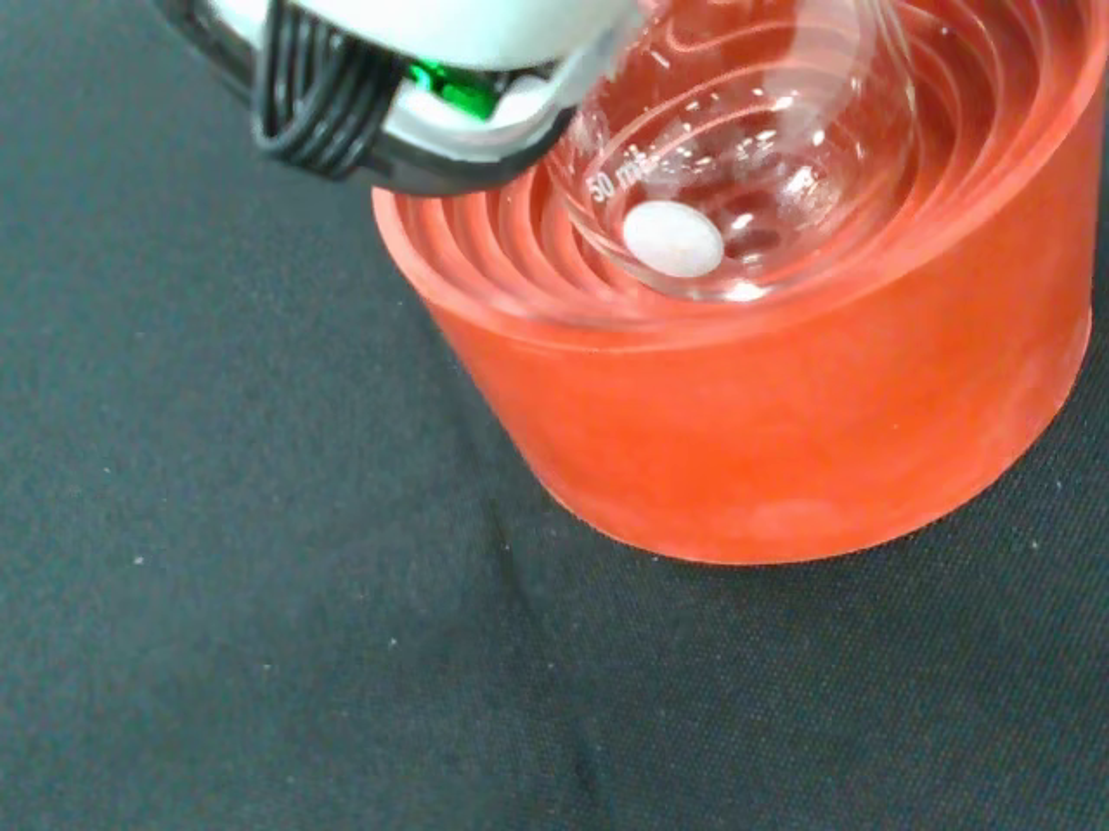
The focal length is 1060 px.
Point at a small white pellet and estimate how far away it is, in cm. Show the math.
Position in the image: (673, 238)
Opposite edges: (626, 215), (719, 261)
Span in pixels = sqrt((719 - 626)**2 + (261 - 215)**2) = 104 px
True span ~ 1.4 cm
Distance from the camera = focal length * true span / span in pixels = 1060 * 1.4 / 104 = 14.3 cm
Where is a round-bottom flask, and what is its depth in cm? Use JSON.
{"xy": [745, 158], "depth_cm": 14.0}
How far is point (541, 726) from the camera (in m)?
0.15
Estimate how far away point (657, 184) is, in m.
0.14
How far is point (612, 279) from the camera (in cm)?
15.0
